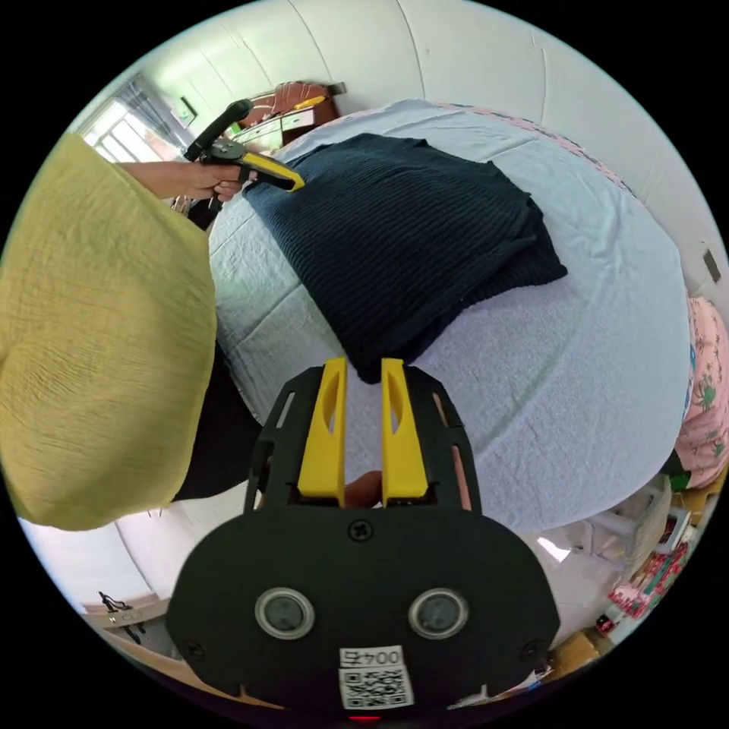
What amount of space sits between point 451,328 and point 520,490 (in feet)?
0.638

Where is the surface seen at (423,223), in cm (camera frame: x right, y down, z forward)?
(7.6, -18.9, 23.2)

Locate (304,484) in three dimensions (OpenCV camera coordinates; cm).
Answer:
(-2.0, 3.7, 6.1)

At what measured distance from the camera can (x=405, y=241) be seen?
0.231 meters

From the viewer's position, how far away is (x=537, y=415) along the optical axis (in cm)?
17.8

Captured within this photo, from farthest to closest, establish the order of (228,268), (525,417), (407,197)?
(228,268) → (407,197) → (525,417)

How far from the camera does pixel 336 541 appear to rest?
1.66 inches

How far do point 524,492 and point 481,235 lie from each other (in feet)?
1.004

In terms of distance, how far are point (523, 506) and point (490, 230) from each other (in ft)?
1.092

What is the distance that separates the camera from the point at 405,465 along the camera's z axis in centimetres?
6.6

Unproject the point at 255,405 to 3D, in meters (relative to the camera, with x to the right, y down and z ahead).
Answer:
(-0.145, 0.049, 0.256)

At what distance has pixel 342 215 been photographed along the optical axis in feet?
0.870

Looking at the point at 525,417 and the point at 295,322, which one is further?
the point at 295,322

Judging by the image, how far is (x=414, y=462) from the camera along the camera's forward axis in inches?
2.64

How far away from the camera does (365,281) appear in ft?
0.758

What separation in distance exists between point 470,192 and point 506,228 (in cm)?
10.2

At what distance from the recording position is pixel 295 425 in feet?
0.260

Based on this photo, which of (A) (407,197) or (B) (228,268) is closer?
(A) (407,197)

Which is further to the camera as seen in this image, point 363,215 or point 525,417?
point 363,215

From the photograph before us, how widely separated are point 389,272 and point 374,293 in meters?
0.031

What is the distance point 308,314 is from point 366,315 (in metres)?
0.089

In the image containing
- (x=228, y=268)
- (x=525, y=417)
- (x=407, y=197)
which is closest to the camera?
(x=525, y=417)

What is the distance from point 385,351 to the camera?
205 millimetres
